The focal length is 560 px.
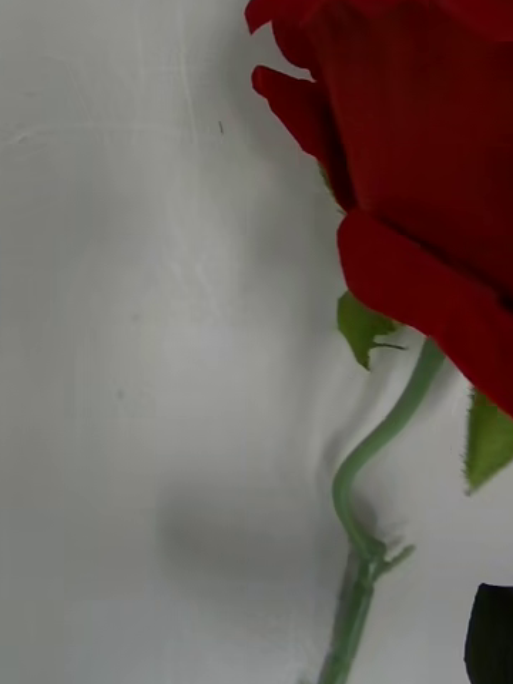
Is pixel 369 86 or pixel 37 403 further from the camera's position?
pixel 37 403

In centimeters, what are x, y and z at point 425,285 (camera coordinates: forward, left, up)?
(7.1, -2.1, 0.7)

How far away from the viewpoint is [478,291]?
7.0 cm

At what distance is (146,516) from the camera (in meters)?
0.147

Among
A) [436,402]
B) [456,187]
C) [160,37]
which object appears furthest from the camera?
[436,402]

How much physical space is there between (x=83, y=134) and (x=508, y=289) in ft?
0.286

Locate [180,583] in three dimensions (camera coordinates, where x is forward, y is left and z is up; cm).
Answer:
(15.4, 2.1, -6.6)

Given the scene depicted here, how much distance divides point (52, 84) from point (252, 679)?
16.7 centimetres

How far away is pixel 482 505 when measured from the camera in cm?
14.7

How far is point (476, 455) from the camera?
2.97 inches

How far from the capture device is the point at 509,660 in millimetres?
92

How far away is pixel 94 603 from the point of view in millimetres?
156

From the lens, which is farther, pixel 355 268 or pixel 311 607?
pixel 311 607

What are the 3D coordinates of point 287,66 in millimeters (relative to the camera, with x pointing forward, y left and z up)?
(110, -6, 55)

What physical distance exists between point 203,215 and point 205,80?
27 mm

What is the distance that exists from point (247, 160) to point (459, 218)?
56mm

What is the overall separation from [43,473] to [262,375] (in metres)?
0.063

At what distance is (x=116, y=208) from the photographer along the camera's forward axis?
0.392 ft

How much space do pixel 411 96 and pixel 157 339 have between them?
81 mm

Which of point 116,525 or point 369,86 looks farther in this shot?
point 116,525

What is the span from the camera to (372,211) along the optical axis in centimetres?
8.7

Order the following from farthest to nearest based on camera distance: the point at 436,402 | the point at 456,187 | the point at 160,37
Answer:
the point at 436,402 → the point at 160,37 → the point at 456,187

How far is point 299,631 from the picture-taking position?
16.0 cm
